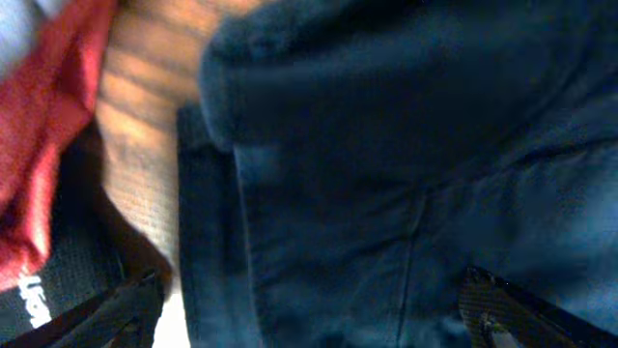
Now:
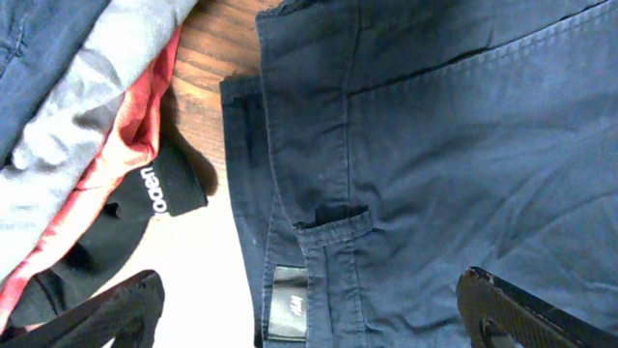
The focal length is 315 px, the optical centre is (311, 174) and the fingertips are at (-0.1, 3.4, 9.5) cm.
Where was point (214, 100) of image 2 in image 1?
[168, 146]
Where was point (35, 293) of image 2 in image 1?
out of view
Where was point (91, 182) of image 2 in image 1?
out of view
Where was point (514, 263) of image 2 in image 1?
out of view
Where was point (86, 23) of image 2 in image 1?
out of view
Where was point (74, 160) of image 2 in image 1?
out of view
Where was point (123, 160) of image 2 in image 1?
out of view
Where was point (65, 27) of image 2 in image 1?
out of view
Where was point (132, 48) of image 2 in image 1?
out of view
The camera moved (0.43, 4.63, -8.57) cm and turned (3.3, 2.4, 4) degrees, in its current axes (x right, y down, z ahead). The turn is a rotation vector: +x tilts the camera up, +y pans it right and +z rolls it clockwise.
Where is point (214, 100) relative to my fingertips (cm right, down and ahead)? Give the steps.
Match in image 1: (168, 146)
Lens distortion: small
Without the rotation = (168, 146) rotated by (-3.3, -2.4, -4) degrees = (151, 174)
Parallax in y = 174 − 100 = 74 px
Pixels from centre = 174 − 174 = 0 px
Depth = (focal length × move down − pixels from centre × move ahead) / parallax = (315 × 4.63 − 0 × (-8.57)) / 74 = (1458.45 − 0) / 74 = 1458.45 / 74 = 19.7 cm
Right of the camera = (x − centre x) × depth / focal length = (214 − 311) × 19.7 / 315 = -6.1 cm
Down from the camera = (y − centre y) × depth / focal length = (100 − 174) × 19.7 / 315 = -4.6 cm
Offset = (right, down, depth) − fingertips = (-6.1, -4.6, 19.7) − (-0.1, 3.4, 9.5) = (-6.0, -8.0, 10.2) cm
Between the fingers? no
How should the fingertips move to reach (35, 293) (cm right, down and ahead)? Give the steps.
Match in image 1: out of view, so can't triangulate
Depth by eye ≈ 17.9 cm
Right of the camera ≈ -15.9 cm
Down from the camera ≈ 6.8 cm
Offset = (right, down, depth) − fingertips = (-15.9, 6.8, 17.9) − (-0.1, 3.4, 9.5) = (-15.8, 3.4, 8.4) cm
Between the fingers? no
